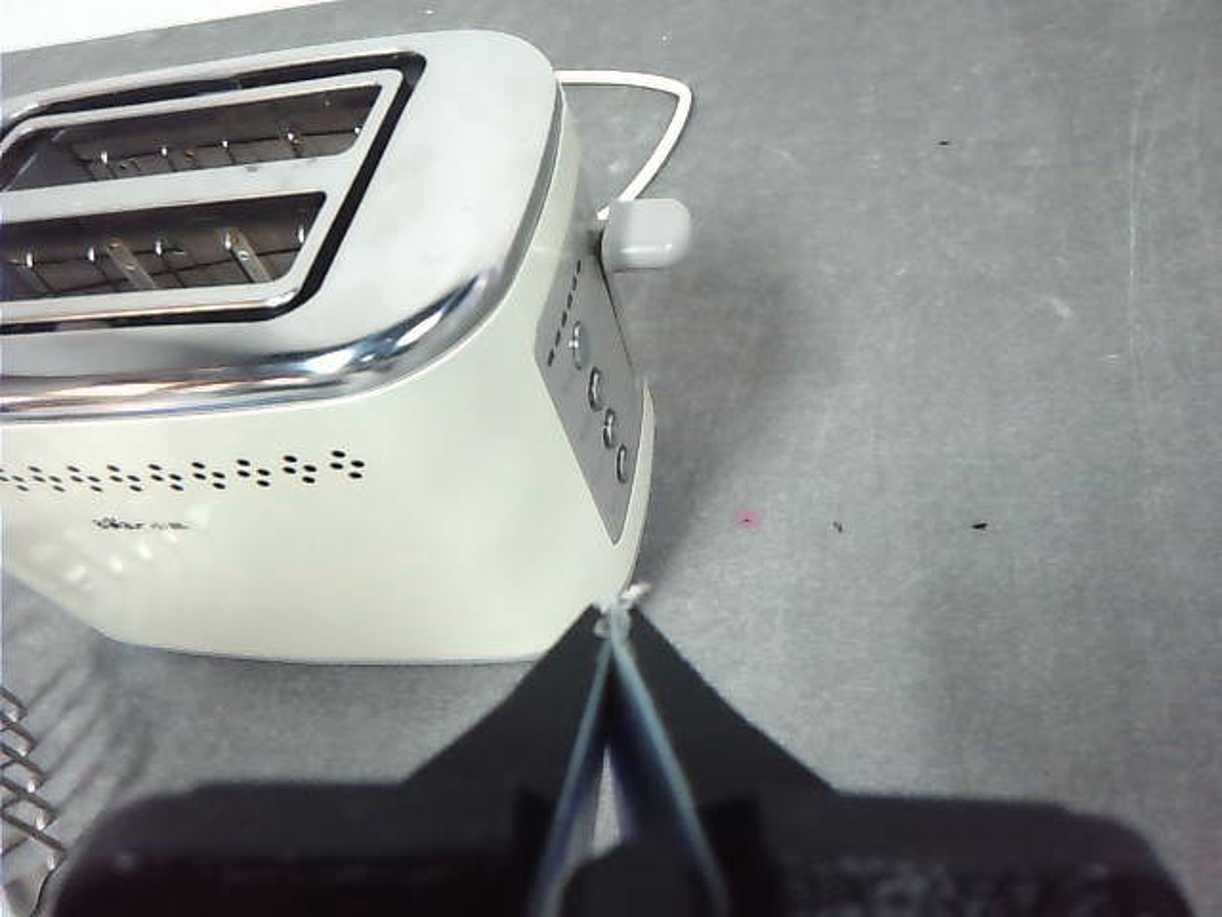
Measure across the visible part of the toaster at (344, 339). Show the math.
Real span ≈ 22.2 cm
Edge pixels: (344, 44), (344, 660)
Apparent span = 660 - 44 = 616 px
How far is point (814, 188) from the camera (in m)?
0.480
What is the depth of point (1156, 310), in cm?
38.3
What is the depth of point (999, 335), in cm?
39.3
